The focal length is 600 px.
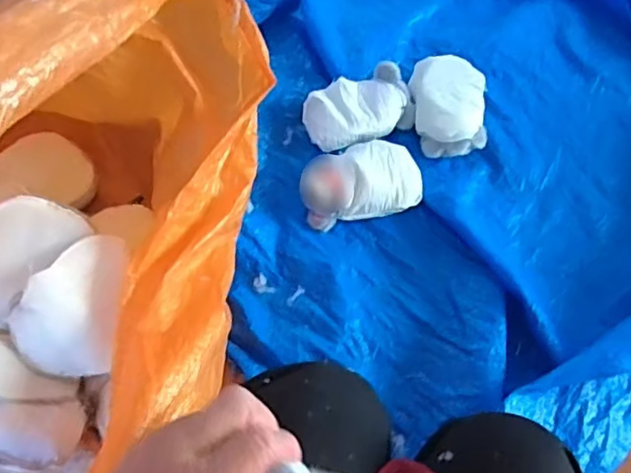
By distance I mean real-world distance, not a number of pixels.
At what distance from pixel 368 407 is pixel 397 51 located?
77.5cm

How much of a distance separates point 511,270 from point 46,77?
25.07 inches

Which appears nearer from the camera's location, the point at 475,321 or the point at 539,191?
the point at 475,321

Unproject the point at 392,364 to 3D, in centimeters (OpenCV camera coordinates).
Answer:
(10.5, 17.5, 81.3)

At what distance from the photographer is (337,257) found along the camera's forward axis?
35.27 inches

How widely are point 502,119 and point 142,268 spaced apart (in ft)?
2.09

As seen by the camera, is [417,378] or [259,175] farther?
[259,175]

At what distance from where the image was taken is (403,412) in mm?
778

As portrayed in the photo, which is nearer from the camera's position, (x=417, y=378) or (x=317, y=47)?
(x=417, y=378)

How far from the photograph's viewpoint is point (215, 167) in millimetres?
812

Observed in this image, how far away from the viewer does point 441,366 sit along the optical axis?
78.7 cm

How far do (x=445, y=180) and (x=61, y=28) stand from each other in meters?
0.58

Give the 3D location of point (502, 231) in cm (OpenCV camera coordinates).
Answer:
(28.3, -0.8, 89.5)

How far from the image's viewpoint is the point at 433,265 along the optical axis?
0.89 meters

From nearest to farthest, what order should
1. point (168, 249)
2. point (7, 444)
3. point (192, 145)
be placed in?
point (7, 444) < point (168, 249) < point (192, 145)

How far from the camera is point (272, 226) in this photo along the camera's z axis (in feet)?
3.04

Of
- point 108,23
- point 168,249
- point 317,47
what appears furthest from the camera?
point 317,47

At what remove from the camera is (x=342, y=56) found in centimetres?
105.7

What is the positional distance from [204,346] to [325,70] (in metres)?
0.57

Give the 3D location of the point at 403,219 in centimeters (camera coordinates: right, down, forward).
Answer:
(13.9, -2.6, 94.0)

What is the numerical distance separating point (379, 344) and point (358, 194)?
0.749ft

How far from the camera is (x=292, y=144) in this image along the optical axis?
3.262 ft

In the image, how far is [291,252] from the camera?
2.983ft
